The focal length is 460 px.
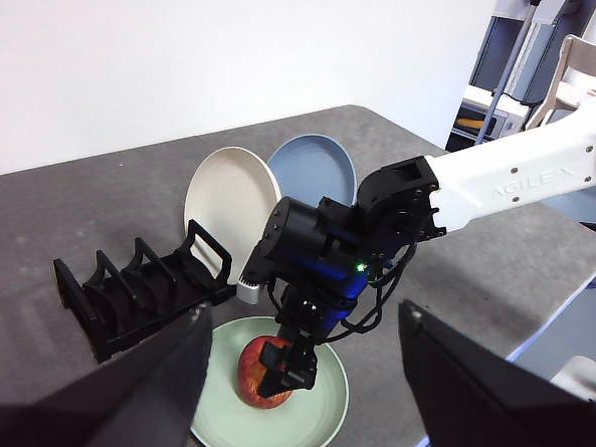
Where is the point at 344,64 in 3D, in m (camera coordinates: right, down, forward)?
(0.127, -0.436, 1.254)

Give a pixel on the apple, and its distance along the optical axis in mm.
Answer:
(248,375), 514 mm

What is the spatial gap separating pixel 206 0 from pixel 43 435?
0.973 metres

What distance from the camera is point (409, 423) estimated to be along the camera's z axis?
0.552 metres

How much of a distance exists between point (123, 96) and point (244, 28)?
0.298m

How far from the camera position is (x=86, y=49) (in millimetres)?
815

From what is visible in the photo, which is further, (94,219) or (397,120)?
(397,120)

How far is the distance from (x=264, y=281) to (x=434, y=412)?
1.196 feet

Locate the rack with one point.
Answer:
(139, 295)

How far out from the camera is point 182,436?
0.109 meters

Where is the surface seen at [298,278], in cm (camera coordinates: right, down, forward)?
(0.0, 5.4, 44.3)

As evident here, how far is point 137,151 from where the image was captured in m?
0.967

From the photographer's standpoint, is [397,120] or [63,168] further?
[397,120]

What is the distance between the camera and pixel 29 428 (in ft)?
0.193

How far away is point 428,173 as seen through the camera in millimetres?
387

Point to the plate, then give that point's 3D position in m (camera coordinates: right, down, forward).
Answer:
(319, 429), at (0.024, 0.235, 0.520)

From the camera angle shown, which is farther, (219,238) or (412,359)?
(219,238)

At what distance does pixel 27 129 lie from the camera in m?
0.825

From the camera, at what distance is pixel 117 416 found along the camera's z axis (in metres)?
0.080

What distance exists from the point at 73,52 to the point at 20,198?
268mm
